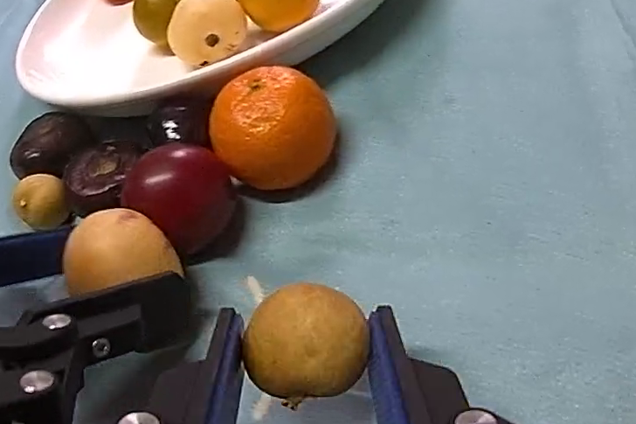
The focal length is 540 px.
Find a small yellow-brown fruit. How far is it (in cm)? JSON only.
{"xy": [306, 352], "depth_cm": 10.7}
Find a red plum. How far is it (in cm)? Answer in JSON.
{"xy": [179, 195], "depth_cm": 17.4}
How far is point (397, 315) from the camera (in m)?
0.156
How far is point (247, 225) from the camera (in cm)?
19.6
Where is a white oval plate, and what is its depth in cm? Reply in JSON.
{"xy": [72, 55], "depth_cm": 31.4}
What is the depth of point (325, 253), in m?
0.179
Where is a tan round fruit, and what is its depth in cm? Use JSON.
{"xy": [120, 252], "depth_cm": 15.7}
